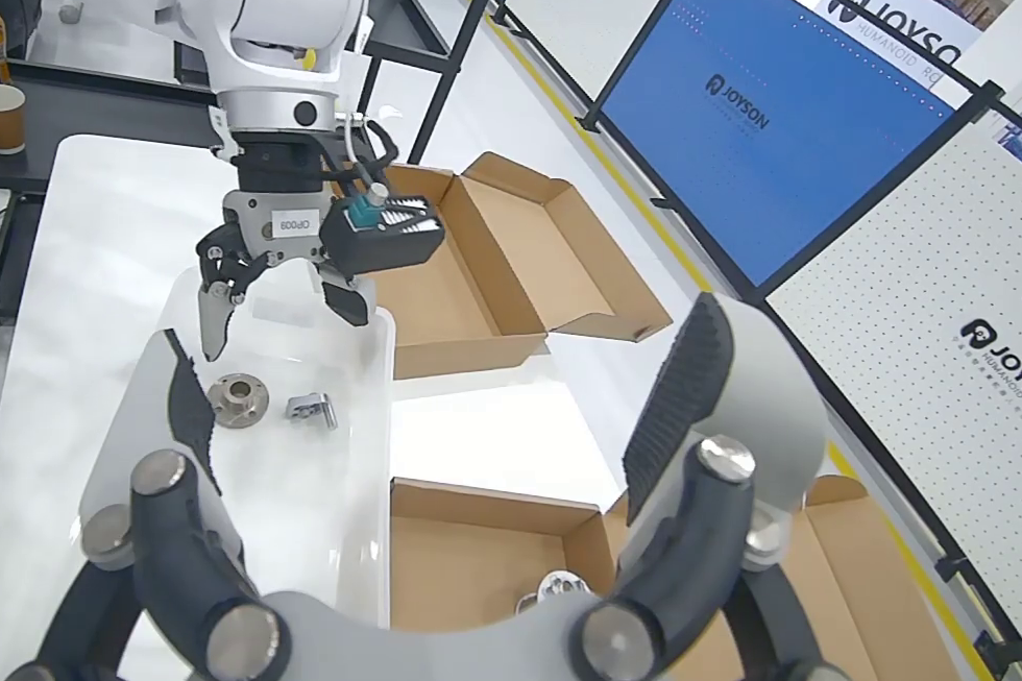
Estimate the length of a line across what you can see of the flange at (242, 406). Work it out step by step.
True size ~ 5.0 cm
Opposite edges: (230, 374), (250, 426)
Size in pixels = sqrt((250 - 230)**2 + (426 - 374)**2) = 56 px
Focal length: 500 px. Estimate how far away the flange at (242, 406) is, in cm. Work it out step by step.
Depth = focal length * true size / size in pixels = 500 * 5.0 / 56 = 44.6 cm
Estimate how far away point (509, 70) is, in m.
2.523
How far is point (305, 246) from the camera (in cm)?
32.9
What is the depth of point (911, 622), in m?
0.366
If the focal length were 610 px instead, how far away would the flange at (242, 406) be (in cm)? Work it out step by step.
Depth = focal length * true size / size in pixels = 610 * 5.0 / 56 = 54.5 cm
